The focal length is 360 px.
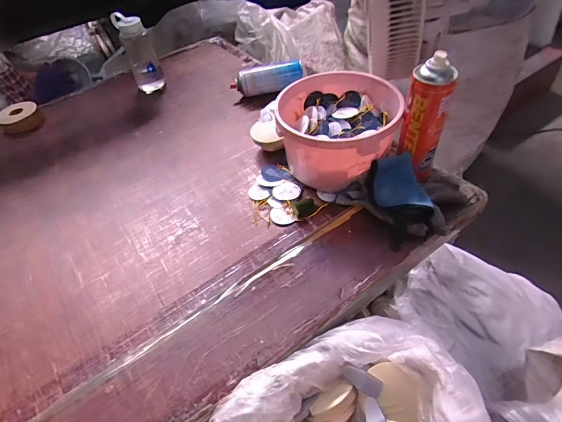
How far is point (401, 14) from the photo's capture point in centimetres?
74.2

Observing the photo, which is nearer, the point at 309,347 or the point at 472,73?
the point at 309,347

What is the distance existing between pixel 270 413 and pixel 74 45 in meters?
2.332

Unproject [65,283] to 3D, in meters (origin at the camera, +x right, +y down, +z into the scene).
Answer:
(-0.356, 0.119, 0.601)

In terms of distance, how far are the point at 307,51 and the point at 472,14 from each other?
1.717 ft

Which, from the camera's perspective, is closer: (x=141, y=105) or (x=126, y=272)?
(x=126, y=272)

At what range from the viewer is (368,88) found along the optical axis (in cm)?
70.2

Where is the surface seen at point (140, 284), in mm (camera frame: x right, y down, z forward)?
(-227, 119, 589)

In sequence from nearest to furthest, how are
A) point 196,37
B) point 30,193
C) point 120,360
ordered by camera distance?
point 120,360, point 30,193, point 196,37

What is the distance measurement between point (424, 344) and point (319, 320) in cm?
14.1

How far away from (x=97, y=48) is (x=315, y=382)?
2293 millimetres

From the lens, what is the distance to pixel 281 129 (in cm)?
62.6

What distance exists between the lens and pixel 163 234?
656 millimetres

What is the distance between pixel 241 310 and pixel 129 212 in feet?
1.032

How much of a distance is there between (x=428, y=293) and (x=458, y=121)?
2.183 feet

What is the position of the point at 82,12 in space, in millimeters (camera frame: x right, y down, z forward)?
(-915, -915, 1674)

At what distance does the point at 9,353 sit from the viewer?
0.530 metres

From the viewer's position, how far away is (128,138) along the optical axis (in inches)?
34.34

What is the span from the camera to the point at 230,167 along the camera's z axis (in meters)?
0.762

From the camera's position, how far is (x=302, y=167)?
661 millimetres

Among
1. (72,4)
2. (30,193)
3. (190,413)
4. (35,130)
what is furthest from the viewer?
(72,4)

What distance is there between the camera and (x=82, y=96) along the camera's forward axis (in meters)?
1.016

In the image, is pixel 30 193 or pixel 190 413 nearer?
pixel 190 413
